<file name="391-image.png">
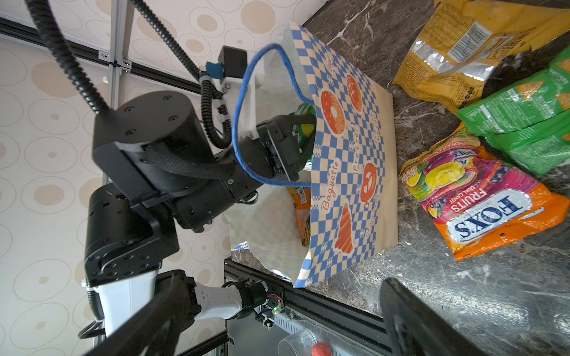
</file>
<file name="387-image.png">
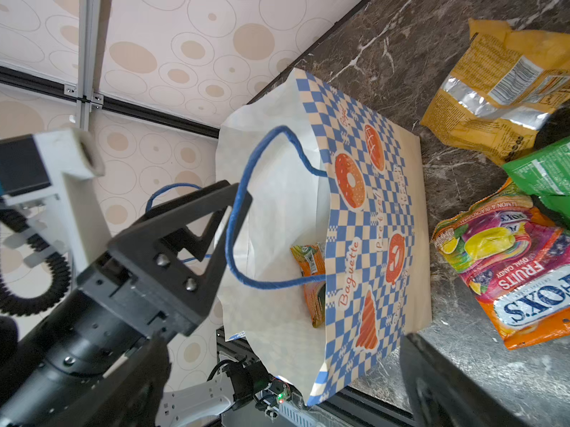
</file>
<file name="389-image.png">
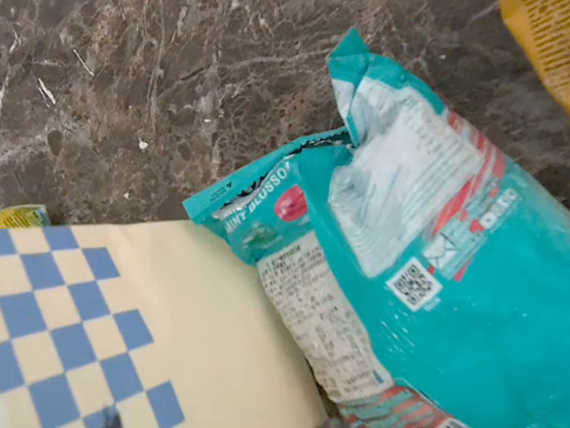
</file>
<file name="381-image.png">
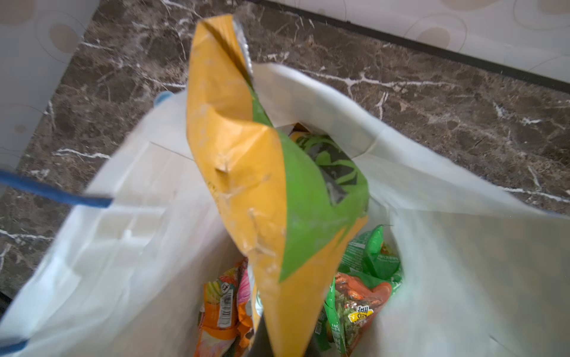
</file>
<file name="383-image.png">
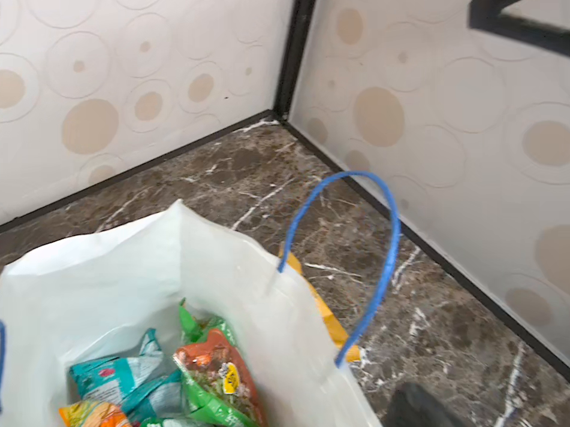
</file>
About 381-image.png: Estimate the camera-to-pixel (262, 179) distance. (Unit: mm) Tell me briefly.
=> Close to 61 mm.
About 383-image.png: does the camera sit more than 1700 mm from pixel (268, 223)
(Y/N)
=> N
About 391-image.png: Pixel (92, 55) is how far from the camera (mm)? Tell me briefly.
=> The camera is 672 mm from pixel (92, 55).
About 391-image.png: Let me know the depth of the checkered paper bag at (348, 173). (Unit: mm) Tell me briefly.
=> About 230 mm from the camera.
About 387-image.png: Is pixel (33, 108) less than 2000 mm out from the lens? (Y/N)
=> Y
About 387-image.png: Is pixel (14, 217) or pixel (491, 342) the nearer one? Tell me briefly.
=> Pixel (14, 217) is closer.
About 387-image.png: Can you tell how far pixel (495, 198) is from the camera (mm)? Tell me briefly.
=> Depth: 289 mm.
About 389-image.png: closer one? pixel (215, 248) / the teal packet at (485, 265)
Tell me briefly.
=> the teal packet at (485, 265)
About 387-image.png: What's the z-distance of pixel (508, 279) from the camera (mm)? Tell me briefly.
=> About 284 mm from the camera.
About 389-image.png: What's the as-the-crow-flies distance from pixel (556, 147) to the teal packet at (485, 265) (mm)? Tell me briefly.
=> My estimate is 59 mm.
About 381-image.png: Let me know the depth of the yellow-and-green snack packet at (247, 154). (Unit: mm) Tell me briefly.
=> 62 mm, roughly.
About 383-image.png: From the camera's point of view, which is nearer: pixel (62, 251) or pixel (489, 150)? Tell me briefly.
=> That's pixel (62, 251).
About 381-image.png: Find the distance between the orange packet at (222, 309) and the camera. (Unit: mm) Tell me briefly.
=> Around 210 mm.
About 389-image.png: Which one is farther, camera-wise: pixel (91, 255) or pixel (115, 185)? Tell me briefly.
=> It would be pixel (115, 185).
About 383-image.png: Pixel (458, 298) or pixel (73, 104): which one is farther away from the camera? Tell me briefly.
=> Pixel (458, 298) is the farther one.
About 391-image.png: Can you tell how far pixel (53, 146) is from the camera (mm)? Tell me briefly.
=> Estimated at 605 mm.
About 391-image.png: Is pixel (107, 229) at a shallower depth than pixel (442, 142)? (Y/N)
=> Y
